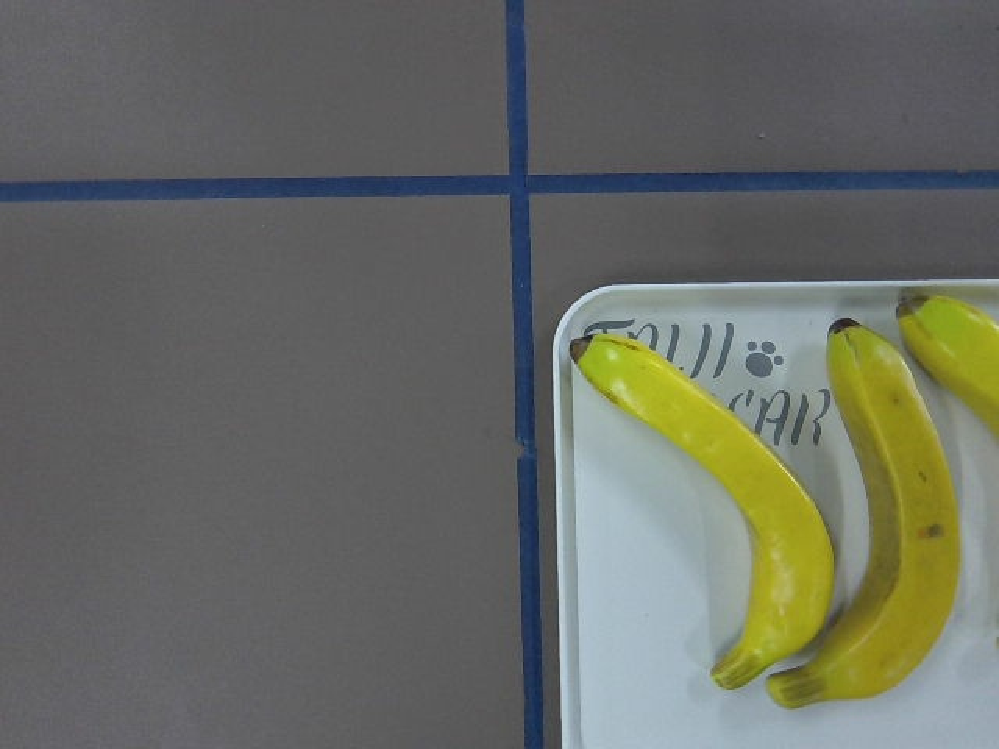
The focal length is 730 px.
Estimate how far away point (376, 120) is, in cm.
37.1
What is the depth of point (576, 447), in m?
0.376
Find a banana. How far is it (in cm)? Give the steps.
Location: (893, 623)
Opposite edges: (850, 697), (908, 370)
Span in the image = sqrt((908 - 850)^2 + (697 - 370)^2) = 332 px
Real span ≈ 16.3 cm
Distance from the camera = focal length * real span / span in the image = 730 * 16.3 / 332 = 35.8 cm
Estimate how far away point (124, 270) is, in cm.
36.6
